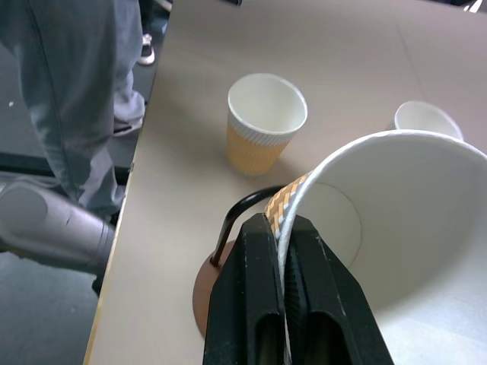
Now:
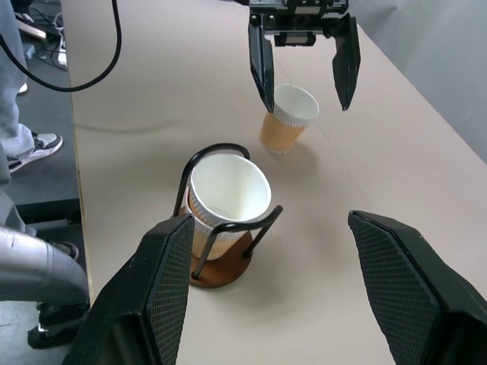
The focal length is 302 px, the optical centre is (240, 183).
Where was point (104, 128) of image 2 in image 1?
[174, 124]
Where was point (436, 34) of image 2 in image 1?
out of view
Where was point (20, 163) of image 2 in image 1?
[130, 127]
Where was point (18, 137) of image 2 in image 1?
[131, 103]
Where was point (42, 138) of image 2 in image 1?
hidden
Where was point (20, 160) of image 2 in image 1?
[130, 124]
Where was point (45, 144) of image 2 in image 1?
hidden
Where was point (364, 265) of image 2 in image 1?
on the gripper
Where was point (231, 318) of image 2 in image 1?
out of view
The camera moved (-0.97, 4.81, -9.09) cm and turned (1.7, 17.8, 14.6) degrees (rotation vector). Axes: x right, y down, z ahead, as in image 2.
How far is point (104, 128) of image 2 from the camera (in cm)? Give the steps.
In image 1: (174, 124)
Lens distortion: small
Without the rotation = (174, 124) rotated by (-1.7, -17.8, -14.6) degrees = (52, 160)
Disparity in x = 52 - 104 = -52 px
Pixels from centre = 52 - 240 = -188 px
Depth = (focal length * move right - pixels from centre * move ahead) / disparity = (302 * (-0.97) - (-188) * (-9.09)) / (-52) = (-292.94 - 1708.92) / (-52) = -2001.86 / (-52) = 38.5 cm
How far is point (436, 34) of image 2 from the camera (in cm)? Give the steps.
In image 1: out of view, so can't triangulate
Depth: about 81.9 cm
